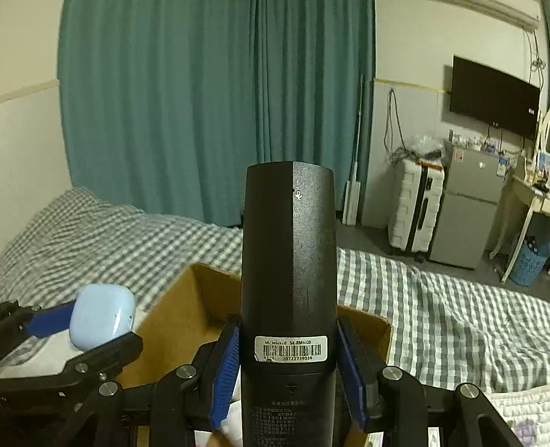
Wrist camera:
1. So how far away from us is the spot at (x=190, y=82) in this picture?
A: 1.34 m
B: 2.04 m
A
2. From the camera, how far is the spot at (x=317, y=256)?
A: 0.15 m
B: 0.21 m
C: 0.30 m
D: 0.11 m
D
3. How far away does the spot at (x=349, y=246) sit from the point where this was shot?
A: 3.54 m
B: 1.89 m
B
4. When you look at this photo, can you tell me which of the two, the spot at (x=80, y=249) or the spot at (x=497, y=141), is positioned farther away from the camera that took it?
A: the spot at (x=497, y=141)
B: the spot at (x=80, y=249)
A
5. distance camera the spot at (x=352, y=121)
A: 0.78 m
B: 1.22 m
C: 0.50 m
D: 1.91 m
D
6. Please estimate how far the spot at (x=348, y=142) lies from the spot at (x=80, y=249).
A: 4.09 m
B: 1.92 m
B
